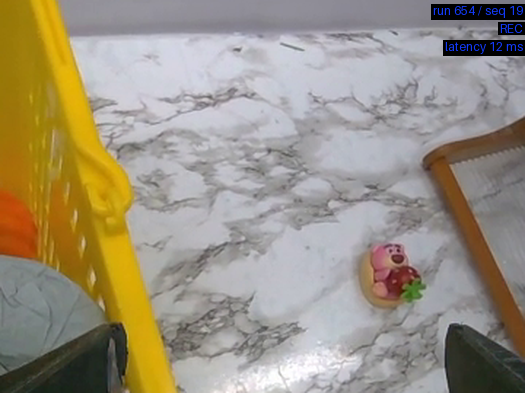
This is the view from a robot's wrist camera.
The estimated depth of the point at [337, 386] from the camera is 502 mm.
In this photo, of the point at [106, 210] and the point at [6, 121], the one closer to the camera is the point at [106, 210].
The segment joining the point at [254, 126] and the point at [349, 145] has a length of 106 mm.
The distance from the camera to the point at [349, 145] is 627 mm.
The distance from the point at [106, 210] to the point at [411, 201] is 428 mm.
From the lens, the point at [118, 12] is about 583 mm away.
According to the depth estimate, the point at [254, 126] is 600 mm from the camera.
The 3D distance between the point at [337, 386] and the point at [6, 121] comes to 340 mm.
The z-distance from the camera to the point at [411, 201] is 618 mm.
